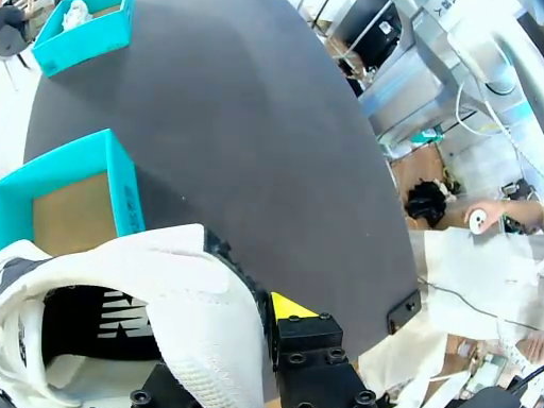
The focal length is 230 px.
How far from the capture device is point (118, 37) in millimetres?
387

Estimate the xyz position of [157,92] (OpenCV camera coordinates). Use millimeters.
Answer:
(-264, -266, 436)

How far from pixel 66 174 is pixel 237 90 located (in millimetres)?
432

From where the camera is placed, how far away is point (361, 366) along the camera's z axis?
0.863 metres

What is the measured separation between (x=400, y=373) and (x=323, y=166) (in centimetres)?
123.7

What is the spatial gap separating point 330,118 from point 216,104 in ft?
0.992

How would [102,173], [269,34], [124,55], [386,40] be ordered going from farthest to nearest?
[386,40], [269,34], [124,55], [102,173]

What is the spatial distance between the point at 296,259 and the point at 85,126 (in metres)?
0.572

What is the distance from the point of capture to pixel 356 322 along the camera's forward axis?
1.537ft

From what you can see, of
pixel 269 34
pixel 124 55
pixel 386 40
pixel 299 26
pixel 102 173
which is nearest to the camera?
pixel 102 173

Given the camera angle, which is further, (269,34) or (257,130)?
(269,34)

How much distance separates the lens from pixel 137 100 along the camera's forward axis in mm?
417

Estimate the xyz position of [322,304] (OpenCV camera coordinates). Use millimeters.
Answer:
(114, 219, 452)

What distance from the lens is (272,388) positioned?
37.6 centimetres

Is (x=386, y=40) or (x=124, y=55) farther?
(x=386, y=40)

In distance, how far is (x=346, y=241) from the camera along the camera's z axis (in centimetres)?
50.0

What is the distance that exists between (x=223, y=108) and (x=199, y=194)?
0.693 ft

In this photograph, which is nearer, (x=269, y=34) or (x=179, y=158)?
(x=179, y=158)

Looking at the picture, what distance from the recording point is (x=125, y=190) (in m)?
0.302

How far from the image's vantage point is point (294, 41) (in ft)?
2.001

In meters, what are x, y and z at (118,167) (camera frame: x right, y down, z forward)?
(-0.233, -0.058, 0.283)

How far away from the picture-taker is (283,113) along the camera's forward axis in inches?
20.51

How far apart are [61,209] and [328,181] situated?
60.9 cm
